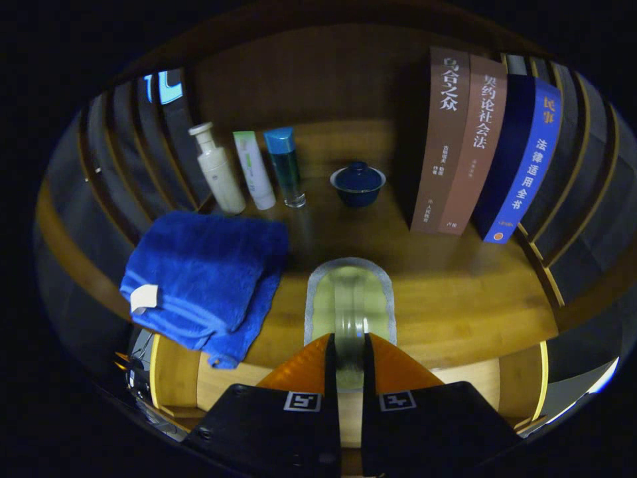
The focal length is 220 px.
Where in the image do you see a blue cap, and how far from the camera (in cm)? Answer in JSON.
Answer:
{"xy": [280, 141], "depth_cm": 24.1}

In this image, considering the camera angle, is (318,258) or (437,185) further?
(318,258)

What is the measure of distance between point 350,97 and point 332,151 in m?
0.114

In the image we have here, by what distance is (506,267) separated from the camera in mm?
196

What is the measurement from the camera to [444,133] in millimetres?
155

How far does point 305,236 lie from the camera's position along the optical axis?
289mm

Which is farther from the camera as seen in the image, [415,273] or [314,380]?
[415,273]

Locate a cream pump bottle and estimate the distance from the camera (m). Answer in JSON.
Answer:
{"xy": [218, 172], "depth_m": 0.287}

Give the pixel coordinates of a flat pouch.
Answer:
[350,299]

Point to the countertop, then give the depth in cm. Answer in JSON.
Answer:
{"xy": [465, 291], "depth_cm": 18.9}

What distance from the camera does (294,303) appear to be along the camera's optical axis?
8.51 inches

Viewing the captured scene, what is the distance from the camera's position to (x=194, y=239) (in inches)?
8.52

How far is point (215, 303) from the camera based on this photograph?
0.164 metres

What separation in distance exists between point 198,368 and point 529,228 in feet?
1.522

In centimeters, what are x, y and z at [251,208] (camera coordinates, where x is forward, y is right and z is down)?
(35.9, -11.7, -6.1)

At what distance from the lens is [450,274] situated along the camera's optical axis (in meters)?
0.209

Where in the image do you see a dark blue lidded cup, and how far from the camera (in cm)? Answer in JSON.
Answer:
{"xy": [358, 184], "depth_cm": 27.8}

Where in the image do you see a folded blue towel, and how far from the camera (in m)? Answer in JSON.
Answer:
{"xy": [208, 272], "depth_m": 0.189}

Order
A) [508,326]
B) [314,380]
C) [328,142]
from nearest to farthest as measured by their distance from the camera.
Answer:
1. [314,380]
2. [508,326]
3. [328,142]

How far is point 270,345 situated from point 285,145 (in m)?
0.257

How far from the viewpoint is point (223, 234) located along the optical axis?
0.218 meters

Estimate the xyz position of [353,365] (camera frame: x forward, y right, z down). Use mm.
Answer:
(110, 19, 88)

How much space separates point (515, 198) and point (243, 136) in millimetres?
352
